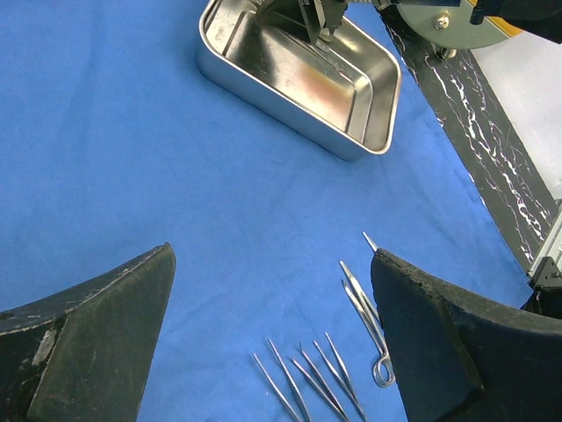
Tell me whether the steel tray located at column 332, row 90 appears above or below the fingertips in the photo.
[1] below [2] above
2
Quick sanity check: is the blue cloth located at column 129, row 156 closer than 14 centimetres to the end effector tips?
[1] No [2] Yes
1
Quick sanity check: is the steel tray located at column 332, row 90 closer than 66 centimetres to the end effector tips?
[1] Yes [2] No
1
